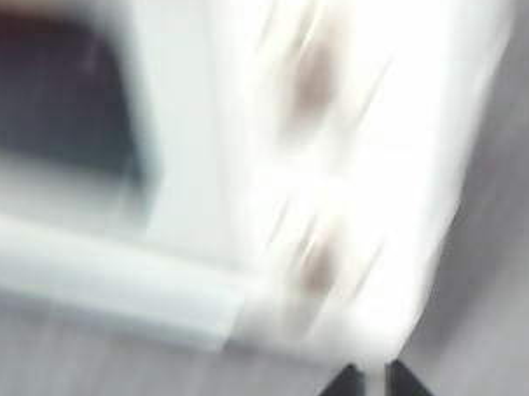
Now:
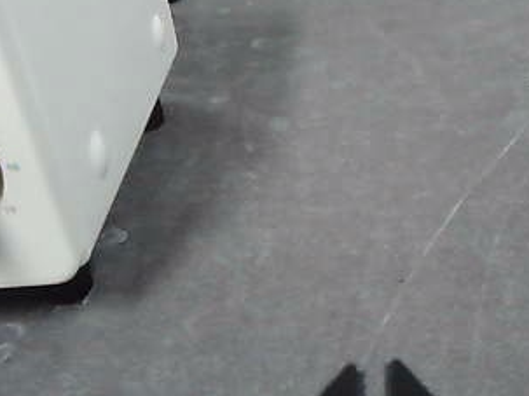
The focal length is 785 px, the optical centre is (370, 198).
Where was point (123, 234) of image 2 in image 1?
hidden
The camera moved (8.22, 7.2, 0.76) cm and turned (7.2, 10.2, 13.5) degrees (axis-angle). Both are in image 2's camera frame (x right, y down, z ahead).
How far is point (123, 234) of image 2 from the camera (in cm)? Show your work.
Same point in image 1: hidden, so can't triangulate
Depth by eye: about 35.8 cm
